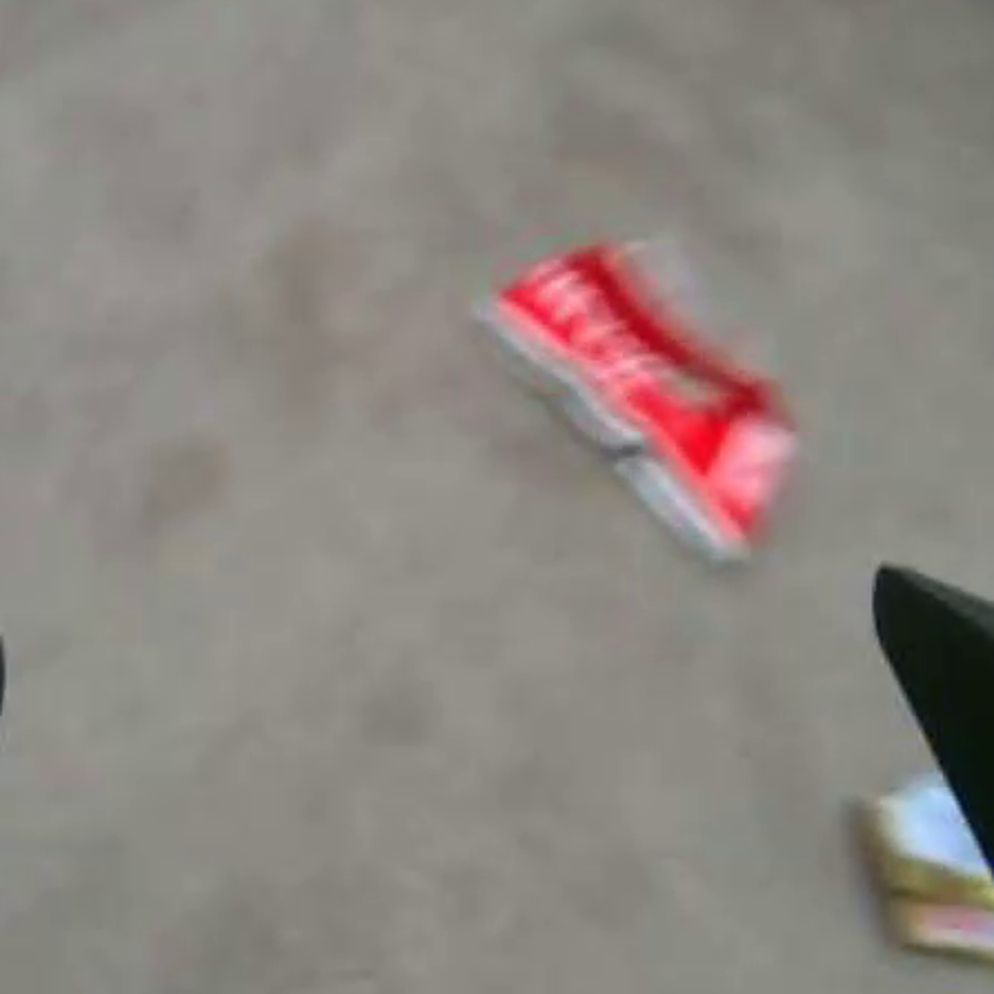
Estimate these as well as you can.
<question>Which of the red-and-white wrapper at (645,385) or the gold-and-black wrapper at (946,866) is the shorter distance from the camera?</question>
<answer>gold-and-black wrapper</answer>
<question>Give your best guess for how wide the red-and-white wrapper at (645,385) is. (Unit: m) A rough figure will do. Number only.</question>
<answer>0.07</answer>
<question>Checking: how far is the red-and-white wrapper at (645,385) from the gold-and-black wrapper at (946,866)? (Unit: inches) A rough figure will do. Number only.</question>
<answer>9</answer>
